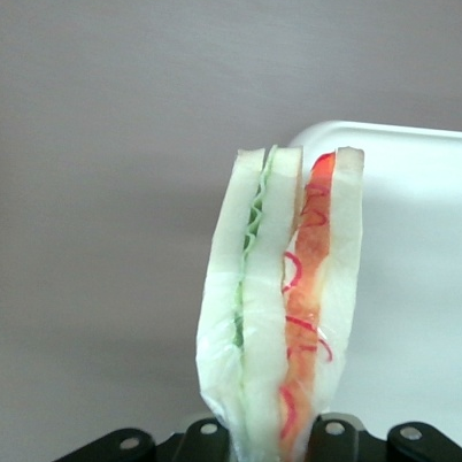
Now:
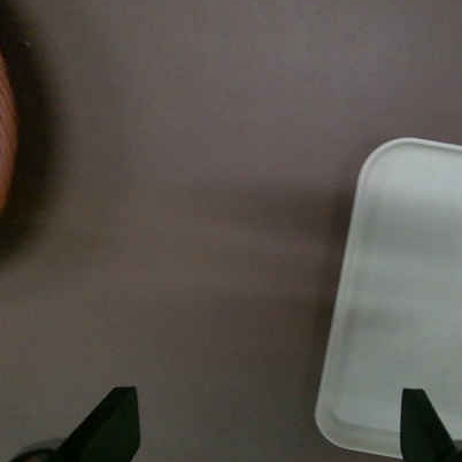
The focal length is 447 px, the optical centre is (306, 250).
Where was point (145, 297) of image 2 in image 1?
[46, 346]
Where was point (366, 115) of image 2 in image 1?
[290, 100]
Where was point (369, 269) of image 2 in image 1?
hidden
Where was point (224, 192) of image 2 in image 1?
[128, 209]
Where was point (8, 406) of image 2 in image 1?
out of view
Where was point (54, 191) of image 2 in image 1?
out of view
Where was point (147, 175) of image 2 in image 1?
[28, 196]
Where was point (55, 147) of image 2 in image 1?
out of view
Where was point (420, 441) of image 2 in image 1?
on the gripper
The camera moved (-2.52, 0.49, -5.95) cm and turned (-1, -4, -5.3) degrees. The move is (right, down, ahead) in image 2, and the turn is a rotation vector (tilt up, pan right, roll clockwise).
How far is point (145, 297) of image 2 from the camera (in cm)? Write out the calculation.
Match in image 1: (46, 346)
Lens distortion: small
With the camera's turn undone = (46, 346) rotated by (1, 4, 5.3) degrees = (80, 312)
Shift in x = 80 - 145 = -65 px
Pixels from centre = 80 - 306 = -226 px
Depth = (focal length × move right - pixels from centre × move ahead) / shift = (447 × (-2.52) - (-226) × (-5.95)) / (-65) = (-1126.44 - 1344.7) / (-65) = -2471.14 / (-65) = 38.0 cm
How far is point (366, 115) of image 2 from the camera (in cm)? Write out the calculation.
Match in image 1: (290, 100)
Lens distortion: small
With the camera's turn undone = (290, 100) rotated by (1, 4, 5.3) degrees = (336, 92)
Shift in x = 336 - 366 = -30 px
Pixels from centre = 336 - 306 = 30 px
Depth = (focal length × move right - pixels from centre × move ahead) / shift = (447 × (-2.52) - 30 × (-5.95)) / (-30) = (-1126.44 - (-178.5)) / (-30) = -947.94 / (-30) = 31.6 cm
